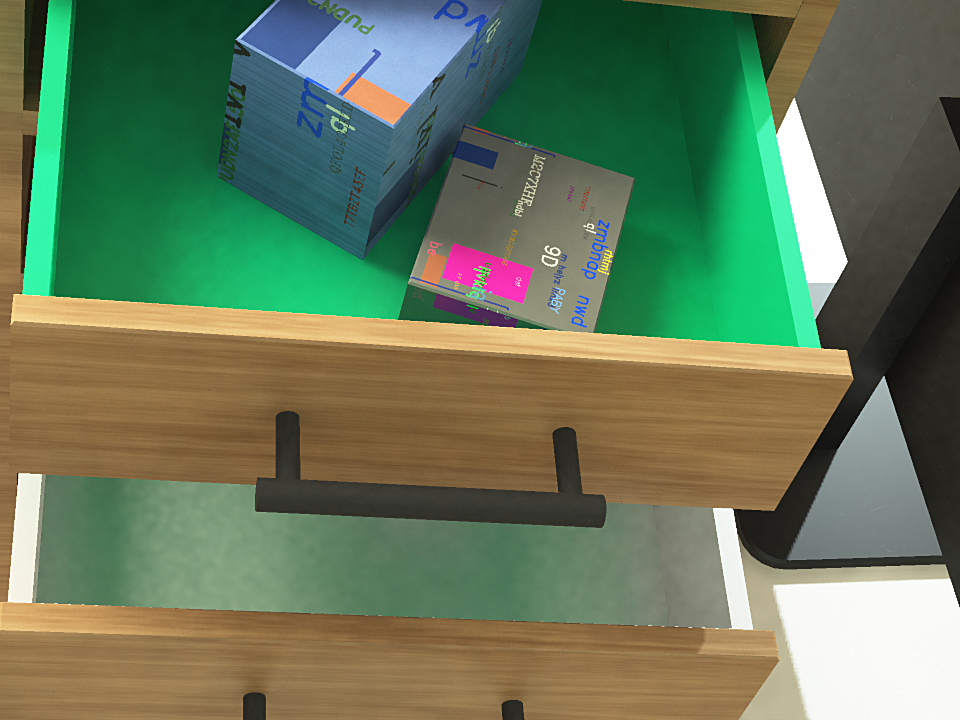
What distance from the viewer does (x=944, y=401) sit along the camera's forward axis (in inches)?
43.95

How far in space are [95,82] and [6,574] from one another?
1.194 feet

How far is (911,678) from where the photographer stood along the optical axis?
1.173 meters

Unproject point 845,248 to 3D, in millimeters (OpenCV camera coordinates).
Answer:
(234, -71, 1244)

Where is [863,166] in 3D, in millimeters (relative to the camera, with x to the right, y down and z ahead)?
(241, -121, 1218)

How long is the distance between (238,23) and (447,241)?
0.152 meters

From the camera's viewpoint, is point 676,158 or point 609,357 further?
point 676,158

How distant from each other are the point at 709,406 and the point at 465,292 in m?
0.105

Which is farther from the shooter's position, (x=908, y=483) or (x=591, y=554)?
(x=908, y=483)

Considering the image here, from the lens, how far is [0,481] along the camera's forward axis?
955 millimetres

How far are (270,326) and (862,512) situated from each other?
0.704 m

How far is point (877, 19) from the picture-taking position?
1.198 meters

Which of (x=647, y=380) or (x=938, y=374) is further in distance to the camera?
(x=938, y=374)

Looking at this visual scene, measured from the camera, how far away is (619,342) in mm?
626

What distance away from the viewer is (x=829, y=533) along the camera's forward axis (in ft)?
3.978

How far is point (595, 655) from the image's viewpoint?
67.5cm

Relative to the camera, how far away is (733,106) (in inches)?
29.35
